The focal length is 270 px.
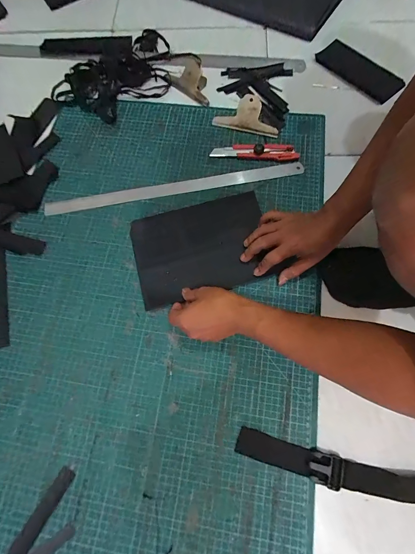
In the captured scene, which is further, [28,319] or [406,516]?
[28,319]

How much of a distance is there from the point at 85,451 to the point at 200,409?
0.601 ft

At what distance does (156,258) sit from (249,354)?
23.5cm

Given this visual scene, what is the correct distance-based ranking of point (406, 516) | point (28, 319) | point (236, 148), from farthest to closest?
point (236, 148)
point (28, 319)
point (406, 516)

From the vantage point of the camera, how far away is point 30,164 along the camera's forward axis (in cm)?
58.3

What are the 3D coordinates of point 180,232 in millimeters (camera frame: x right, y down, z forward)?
(-50, -84, 509)

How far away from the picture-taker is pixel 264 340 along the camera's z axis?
34.3 cm

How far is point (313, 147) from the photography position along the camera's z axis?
563mm

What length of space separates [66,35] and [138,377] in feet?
2.903

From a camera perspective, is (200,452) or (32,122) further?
(32,122)

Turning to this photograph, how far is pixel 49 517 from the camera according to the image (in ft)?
1.270

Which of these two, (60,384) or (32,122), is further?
(32,122)

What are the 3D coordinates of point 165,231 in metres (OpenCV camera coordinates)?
(-0.078, -0.085, 0.506)

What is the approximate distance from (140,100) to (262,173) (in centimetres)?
34.2

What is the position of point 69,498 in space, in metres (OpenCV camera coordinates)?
(-0.199, 0.321, 0.394)

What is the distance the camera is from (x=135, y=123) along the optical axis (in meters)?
0.605

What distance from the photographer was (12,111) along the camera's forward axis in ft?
2.691

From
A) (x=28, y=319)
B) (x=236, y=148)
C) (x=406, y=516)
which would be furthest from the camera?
(x=236, y=148)

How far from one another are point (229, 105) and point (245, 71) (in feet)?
0.370

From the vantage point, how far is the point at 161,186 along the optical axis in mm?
553

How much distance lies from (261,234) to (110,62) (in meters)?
0.586

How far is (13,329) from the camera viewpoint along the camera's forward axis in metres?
0.476

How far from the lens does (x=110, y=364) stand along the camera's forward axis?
45.0cm
